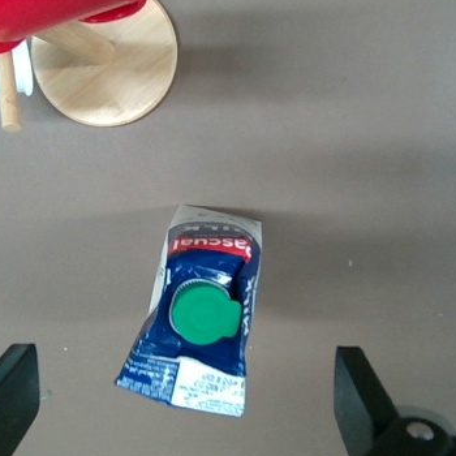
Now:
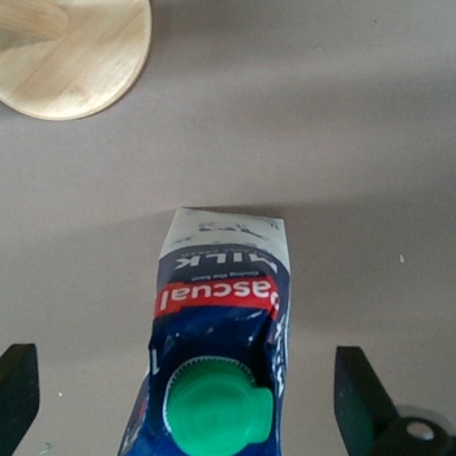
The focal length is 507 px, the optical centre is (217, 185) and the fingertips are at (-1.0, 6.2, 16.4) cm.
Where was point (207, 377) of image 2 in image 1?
[200, 289]
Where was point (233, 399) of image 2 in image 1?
[216, 306]
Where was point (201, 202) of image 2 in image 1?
[199, 202]
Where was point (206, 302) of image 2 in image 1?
[203, 247]
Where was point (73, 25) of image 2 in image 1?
[118, 56]
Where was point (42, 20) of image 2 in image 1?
[100, 50]
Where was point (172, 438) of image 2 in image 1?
[174, 327]
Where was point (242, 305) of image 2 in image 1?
[227, 251]
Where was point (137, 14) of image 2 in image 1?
[167, 54]
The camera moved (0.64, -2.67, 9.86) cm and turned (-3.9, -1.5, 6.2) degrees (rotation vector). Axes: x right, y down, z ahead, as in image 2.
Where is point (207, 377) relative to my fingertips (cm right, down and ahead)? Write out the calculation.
Same point in image 1: (200, 289)
Lens distortion: small
Corrected for the turn = (200, 289) rotated by (3.9, 1.5, -6.2) degrees = (223, 254)
Parallax in y = 254 - 377 = -123 px
Pixels from centre = 254 - 185 = 69 px
Depth = (focal length · move down - pixels from centre · move ahead) / parallax = (507 · (-2.67) - 69 · 9.86) / (-123) = (-1353.69 - 680.34) / (-123) = -2034.03 / (-123) = 16.5 cm
Right of the camera = (x - centre x) · depth / focal length = (207 - 217) · 16.5 / 507 = -0.3 cm
Down from the camera = (y - centre y) · depth / focal length = (377 - 185) · 16.5 / 507 = 6.2 cm
From the fingertips = (right, down, depth) - fingertips = (-0.3, 6.2, 16.5) - (-1.0, 6.2, 16.4) = (0.7, 0.0, 0.1) cm
Is that point where the fingertips would close? yes
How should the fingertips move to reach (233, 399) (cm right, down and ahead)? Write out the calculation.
Same point in image 1: (216, 306)
Lens distortion: small
Corrected for the turn = (216, 306) rotated by (3.9, 1.5, -6.2) degrees = (240, 269)
Parallax in y = 269 - 399 = -130 px
Pixels from centre = 269 - 185 = 84 px
Depth = (focal length · move down - pixels from centre · move ahead) / parallax = (507 · (-2.67) - 84 · 9.86) / (-130) = (-1353.69 - 828.24) / (-130) = -2181.93 / (-130) = 16.8 cm
Right of the camera = (x - centre x) · depth / focal length = (233 - 217) · 16.8 / 507 = 0.5 cm
Down from the camera = (y - centre y) · depth / focal length = (399 - 185) · 16.8 / 507 = 7.1 cm
From the fingertips = (right, down, depth) - fingertips = (0.5, 7.1, 16.8) - (-1.0, 6.2, 16.4) = (1.5, 0.9, 0.4) cm
Is that point where the fingertips would close? yes
